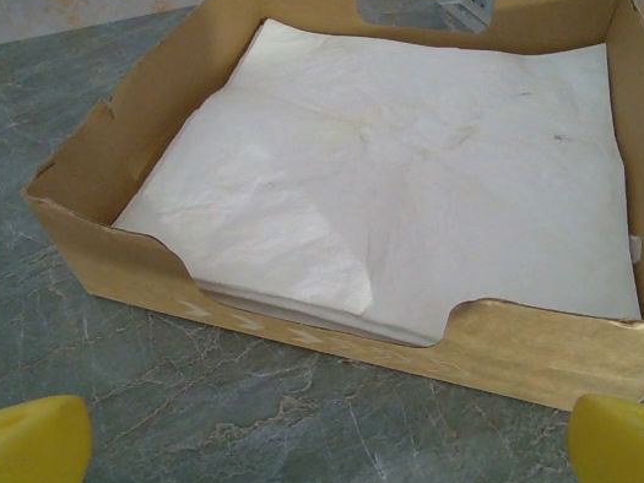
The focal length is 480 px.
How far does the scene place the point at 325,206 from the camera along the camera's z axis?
0.197 m

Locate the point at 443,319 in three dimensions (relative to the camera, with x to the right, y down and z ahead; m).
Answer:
(0.041, 0.026, 0.161)

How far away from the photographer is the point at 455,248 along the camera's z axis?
7.15 inches

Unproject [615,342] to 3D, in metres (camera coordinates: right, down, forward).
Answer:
(0.075, 0.026, 0.121)

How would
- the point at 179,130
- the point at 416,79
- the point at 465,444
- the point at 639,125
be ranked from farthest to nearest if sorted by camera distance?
the point at 416,79 > the point at 179,130 > the point at 639,125 > the point at 465,444

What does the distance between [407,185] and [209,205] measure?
3.33 inches

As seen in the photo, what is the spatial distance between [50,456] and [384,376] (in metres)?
0.113

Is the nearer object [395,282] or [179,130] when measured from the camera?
[395,282]

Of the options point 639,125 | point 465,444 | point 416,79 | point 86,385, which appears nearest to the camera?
point 465,444

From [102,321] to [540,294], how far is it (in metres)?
0.167

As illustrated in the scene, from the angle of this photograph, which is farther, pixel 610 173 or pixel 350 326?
pixel 610 173

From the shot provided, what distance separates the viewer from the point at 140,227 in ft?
0.655

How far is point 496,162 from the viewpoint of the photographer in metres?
0.211

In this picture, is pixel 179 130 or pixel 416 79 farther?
pixel 416 79

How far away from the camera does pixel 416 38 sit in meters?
0.292

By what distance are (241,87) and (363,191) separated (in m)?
0.107

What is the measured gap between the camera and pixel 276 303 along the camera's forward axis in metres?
0.168

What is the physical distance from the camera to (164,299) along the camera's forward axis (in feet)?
0.575

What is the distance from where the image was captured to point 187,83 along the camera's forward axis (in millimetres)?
243

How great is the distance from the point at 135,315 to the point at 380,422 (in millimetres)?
105

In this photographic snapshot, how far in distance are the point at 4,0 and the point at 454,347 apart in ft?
1.363

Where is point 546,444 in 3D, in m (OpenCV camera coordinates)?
(0.072, 0.065, 0.153)

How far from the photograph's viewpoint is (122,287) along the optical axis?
18.1 centimetres
